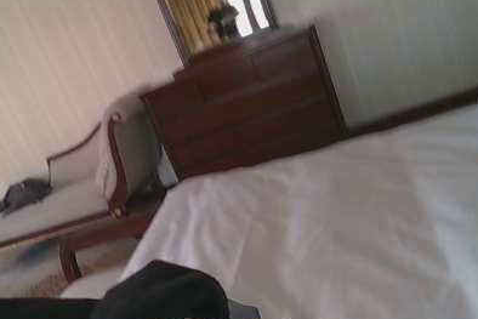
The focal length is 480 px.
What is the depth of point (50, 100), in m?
3.754
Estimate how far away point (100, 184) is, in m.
3.284
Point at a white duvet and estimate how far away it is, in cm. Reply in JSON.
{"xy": [431, 240], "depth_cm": 81.8}
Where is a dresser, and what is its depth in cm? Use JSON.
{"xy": [250, 103], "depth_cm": 293.3}
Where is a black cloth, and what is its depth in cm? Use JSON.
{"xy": [221, 16], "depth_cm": 317.4}
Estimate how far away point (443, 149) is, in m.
1.140
